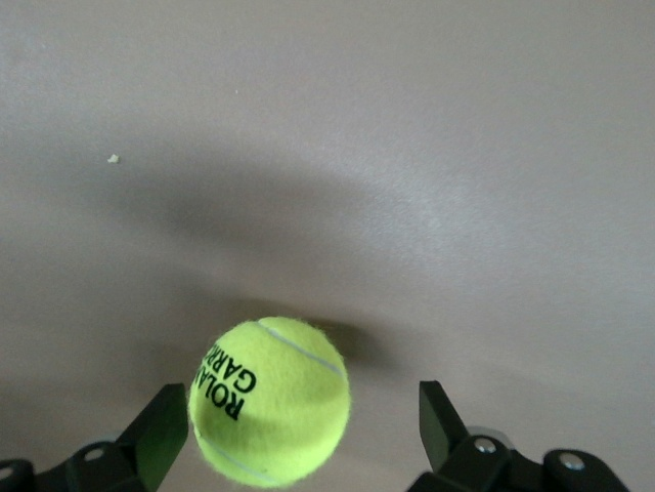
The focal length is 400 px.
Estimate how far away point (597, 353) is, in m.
0.206
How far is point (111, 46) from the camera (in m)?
0.183
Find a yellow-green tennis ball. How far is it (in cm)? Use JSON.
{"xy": [269, 395], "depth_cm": 14.2}
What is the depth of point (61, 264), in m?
0.193
